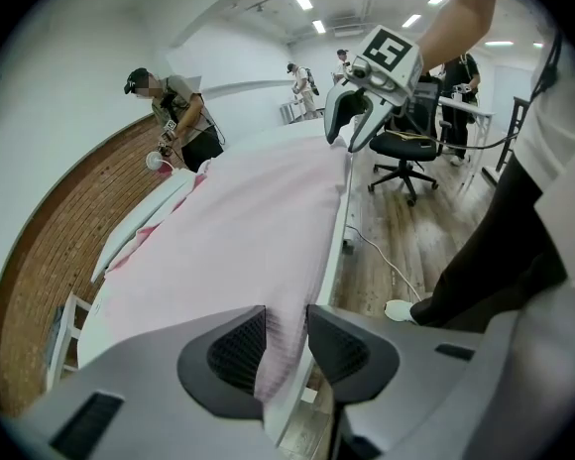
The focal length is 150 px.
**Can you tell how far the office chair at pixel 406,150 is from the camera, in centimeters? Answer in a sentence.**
The camera is separated from the office chair at pixel 406,150 by 81 centimeters.

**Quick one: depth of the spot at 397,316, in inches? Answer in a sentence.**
Looking through the camera, the spot at 397,316 is about 23 inches away.

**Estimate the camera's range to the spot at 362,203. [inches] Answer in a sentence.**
From the viewpoint of this photo, the spot at 362,203 is 48 inches away.

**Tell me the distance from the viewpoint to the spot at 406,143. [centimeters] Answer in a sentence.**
The camera sees the spot at 406,143 at a depth of 87 centimeters.

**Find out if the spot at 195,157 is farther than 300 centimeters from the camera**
No.

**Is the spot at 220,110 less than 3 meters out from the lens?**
Yes.

